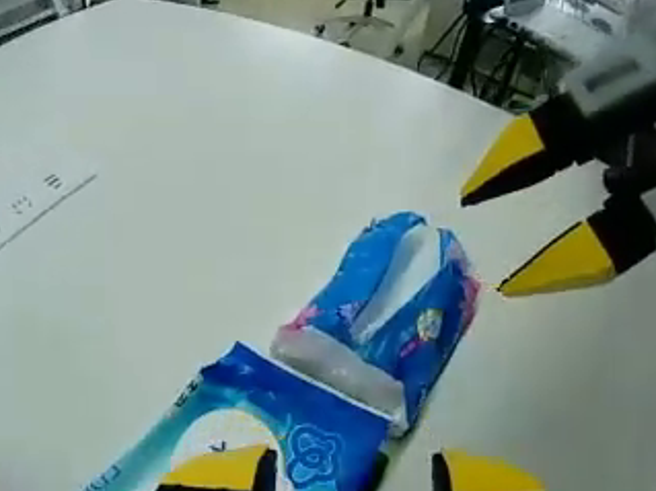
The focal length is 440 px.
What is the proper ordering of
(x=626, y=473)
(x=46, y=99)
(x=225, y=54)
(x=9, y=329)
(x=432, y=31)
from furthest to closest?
(x=432, y=31)
(x=225, y=54)
(x=46, y=99)
(x=9, y=329)
(x=626, y=473)

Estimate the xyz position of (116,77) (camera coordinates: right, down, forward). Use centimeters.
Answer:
(-30.1, -23.6, 52.6)

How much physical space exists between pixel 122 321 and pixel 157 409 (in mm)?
73

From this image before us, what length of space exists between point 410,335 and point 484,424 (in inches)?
3.45

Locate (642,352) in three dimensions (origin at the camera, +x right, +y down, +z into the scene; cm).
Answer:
(27.8, 9.5, 30.3)

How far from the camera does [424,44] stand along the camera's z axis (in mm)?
2261

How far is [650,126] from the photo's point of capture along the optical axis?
0.440 feet

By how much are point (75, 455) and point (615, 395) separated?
388mm

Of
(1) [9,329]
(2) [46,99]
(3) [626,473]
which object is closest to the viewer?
(3) [626,473]

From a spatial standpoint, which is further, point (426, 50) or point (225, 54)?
point (426, 50)

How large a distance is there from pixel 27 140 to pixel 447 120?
520 millimetres

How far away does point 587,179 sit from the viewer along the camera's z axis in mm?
477

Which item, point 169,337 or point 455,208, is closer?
point 169,337

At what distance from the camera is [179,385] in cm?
25.5

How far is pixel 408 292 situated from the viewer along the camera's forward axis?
0.250 meters

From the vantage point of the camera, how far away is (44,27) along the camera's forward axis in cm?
68.3

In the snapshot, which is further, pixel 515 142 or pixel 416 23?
pixel 416 23

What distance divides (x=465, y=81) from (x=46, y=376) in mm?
873

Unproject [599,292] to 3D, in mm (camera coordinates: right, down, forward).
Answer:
(252, 44, 346)

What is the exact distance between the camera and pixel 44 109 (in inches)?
18.07

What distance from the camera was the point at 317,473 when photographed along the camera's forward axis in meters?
0.188

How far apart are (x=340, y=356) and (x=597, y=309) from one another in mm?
255

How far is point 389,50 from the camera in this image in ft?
7.993
